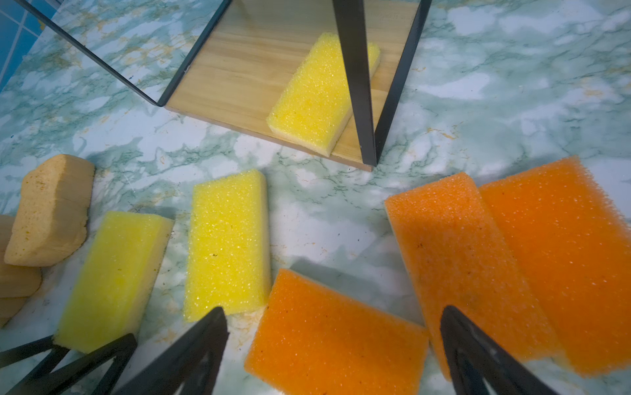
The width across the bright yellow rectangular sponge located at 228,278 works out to 7 cm.
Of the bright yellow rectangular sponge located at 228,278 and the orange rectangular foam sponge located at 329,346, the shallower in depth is the orange rectangular foam sponge.
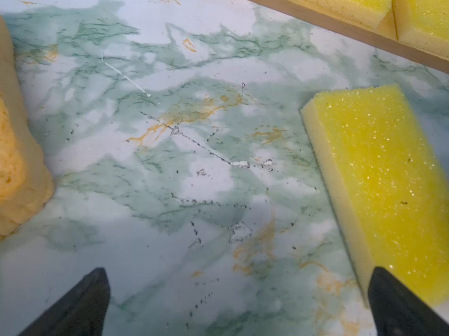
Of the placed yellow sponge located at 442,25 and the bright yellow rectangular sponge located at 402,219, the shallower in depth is the bright yellow rectangular sponge.
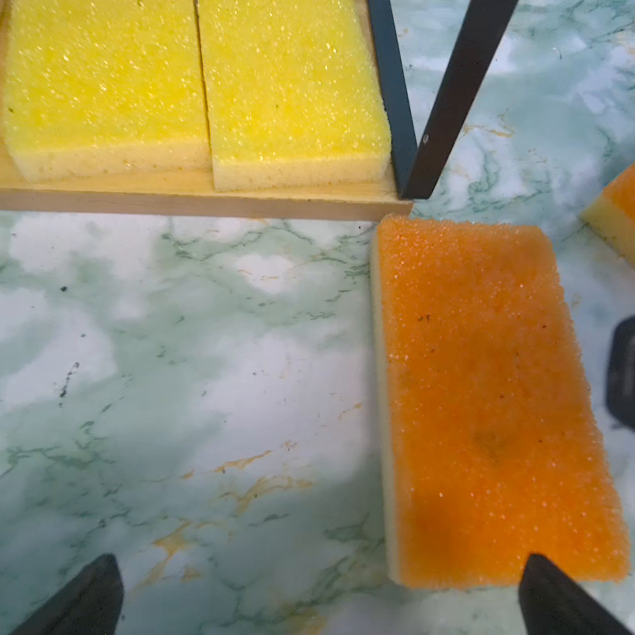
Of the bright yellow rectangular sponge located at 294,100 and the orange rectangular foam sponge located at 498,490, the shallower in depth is the orange rectangular foam sponge.
